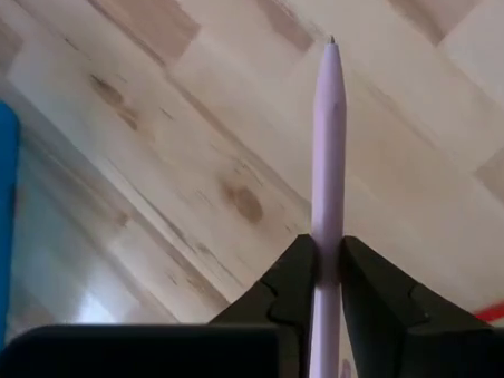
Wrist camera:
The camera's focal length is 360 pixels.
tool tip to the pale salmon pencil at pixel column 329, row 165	2.9 centimeters.
